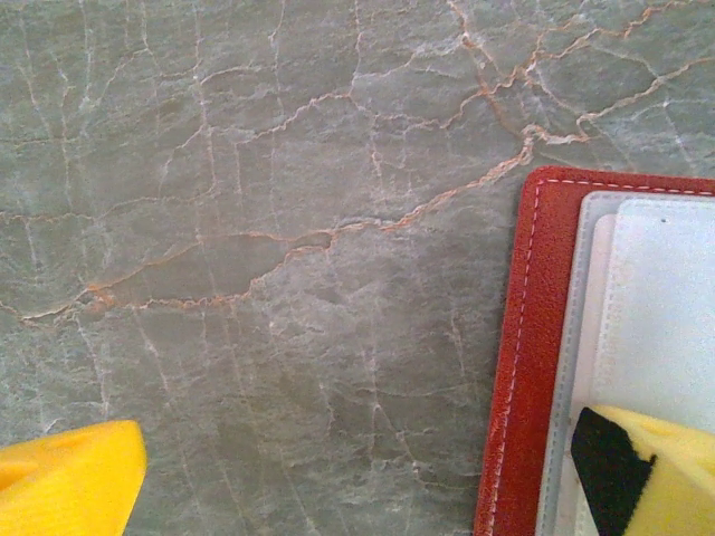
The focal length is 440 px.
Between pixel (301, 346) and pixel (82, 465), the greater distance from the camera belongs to pixel (301, 346).
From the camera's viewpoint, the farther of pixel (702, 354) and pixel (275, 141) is pixel (275, 141).
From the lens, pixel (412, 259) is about 0.109 m away.
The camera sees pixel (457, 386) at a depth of 0.107 m.
